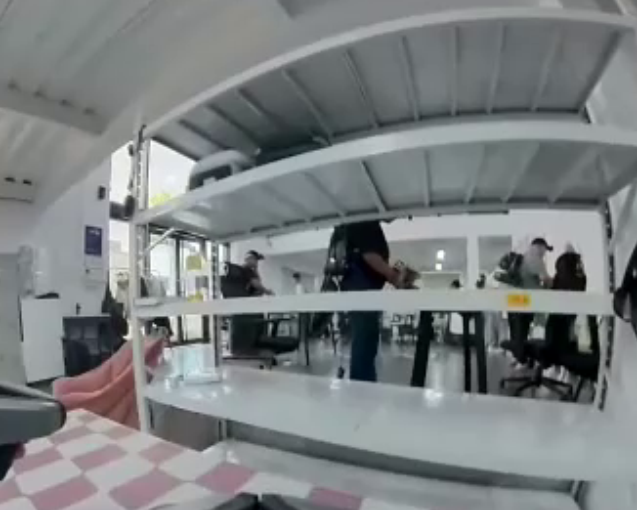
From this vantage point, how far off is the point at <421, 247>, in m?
It's roughly 7.980 m from the lens.
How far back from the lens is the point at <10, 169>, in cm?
Around 279.1 cm.
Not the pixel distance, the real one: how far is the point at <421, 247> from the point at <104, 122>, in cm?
Roughly 728.6 cm.
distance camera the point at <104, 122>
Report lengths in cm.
Around 265.9 cm.
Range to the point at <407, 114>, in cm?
Its depth is about 148.2 cm.
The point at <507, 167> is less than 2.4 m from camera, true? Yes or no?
yes
